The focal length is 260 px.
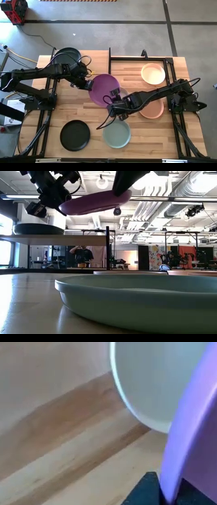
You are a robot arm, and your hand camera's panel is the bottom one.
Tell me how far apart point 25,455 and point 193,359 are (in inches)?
9.28

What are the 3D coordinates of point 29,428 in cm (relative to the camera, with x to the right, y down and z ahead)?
(-7.2, 0.5, 25.4)

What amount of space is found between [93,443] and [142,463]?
7.5 cm

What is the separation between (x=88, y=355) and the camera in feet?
0.89

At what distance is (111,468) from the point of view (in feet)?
1.00

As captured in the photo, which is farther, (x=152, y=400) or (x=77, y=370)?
(x=152, y=400)

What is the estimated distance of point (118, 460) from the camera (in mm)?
308

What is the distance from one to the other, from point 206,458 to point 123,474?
0.21m

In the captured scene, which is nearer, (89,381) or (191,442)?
(191,442)

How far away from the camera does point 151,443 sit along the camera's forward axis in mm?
328

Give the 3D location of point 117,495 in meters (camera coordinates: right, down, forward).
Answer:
(0.012, 0.088, 0.315)

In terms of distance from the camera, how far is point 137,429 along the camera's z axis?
12.35 inches

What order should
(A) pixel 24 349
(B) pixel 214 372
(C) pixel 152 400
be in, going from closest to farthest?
(B) pixel 214 372, (A) pixel 24 349, (C) pixel 152 400

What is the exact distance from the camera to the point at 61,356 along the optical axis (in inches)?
10.17

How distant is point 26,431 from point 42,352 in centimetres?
7.4

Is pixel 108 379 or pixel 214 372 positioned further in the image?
pixel 108 379

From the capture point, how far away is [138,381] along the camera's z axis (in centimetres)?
30.3

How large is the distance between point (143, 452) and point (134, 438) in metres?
0.02

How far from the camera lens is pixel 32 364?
0.811ft

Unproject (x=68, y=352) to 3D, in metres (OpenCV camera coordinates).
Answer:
(-0.037, -0.067, 0.261)

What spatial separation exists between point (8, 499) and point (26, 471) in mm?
30

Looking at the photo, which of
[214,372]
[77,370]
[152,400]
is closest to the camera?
[214,372]

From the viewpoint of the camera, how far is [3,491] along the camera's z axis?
251 millimetres
